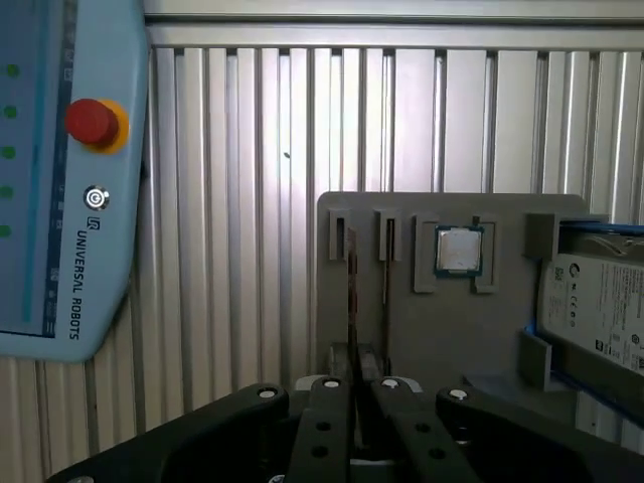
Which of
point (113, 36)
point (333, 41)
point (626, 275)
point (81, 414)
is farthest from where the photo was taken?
point (81, 414)

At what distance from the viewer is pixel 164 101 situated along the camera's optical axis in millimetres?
300

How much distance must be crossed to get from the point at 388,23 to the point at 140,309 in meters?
0.293

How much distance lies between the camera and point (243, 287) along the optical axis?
0.314 m

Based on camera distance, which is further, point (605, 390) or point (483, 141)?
point (483, 141)

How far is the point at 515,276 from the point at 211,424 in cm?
27.3

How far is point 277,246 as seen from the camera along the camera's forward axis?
0.311 metres

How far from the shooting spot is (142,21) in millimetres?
270

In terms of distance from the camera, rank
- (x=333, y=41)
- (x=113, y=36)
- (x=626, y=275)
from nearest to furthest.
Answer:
1. (x=626, y=275)
2. (x=113, y=36)
3. (x=333, y=41)

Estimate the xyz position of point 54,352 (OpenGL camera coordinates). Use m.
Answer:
(-0.193, -0.077, -0.284)

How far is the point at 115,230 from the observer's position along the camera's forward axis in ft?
0.905

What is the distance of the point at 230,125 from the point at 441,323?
0.730ft

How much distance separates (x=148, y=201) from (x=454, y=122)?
0.243 m

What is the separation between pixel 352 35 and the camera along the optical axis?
0.296 metres

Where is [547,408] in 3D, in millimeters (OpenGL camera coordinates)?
(181, -130, -317)

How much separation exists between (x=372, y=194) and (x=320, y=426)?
0.731ft

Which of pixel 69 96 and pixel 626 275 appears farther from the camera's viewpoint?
pixel 69 96

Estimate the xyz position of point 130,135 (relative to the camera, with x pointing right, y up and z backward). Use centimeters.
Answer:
(-13.2, 7.6, -27.1)

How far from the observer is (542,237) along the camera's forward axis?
277 millimetres

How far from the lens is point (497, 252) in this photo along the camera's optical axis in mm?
293

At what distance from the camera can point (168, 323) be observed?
1.036 feet

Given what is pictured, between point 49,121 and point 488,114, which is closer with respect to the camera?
point 49,121

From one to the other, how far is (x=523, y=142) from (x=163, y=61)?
0.281m
